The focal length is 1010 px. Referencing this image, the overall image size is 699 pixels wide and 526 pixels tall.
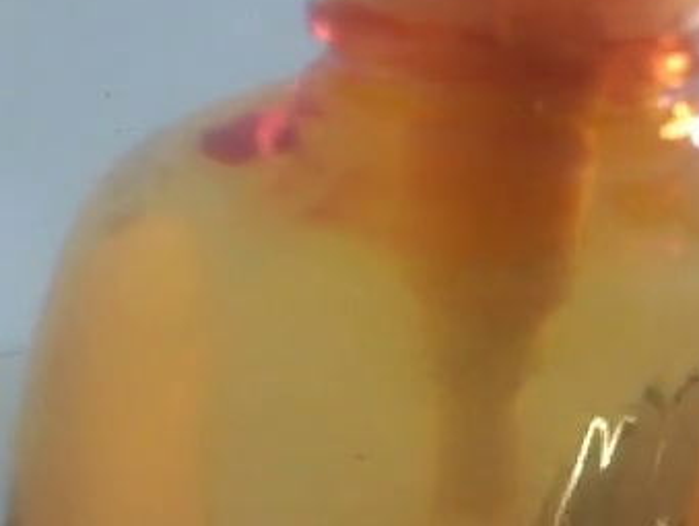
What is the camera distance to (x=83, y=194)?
428 millimetres

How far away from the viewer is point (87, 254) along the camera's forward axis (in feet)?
1.427

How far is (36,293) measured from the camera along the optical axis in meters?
0.436

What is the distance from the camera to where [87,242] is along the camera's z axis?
1.429ft

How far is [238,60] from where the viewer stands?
1.410 feet

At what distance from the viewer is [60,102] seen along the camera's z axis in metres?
0.408

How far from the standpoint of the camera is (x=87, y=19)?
39.9 centimetres
